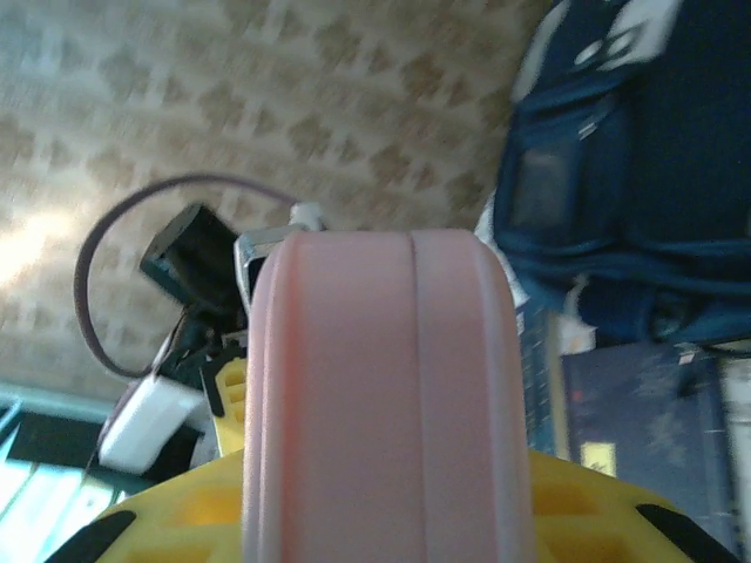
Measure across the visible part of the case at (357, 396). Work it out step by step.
True span ≈ 4.0 cm
Edge pixels: (248, 396), (521, 396)
Apparent span = 521 - 248 = 273 px
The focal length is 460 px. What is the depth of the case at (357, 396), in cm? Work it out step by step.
Depth = focal length * true span / apparent span = 460 * 4.0 / 273 = 6.7 cm
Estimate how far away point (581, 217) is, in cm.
36.8
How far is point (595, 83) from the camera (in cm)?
36.6
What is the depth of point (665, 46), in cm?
32.0
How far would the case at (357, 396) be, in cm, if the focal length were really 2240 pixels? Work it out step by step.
Depth = focal length * true span / apparent span = 2240 * 4.0 / 273 = 32.8 cm
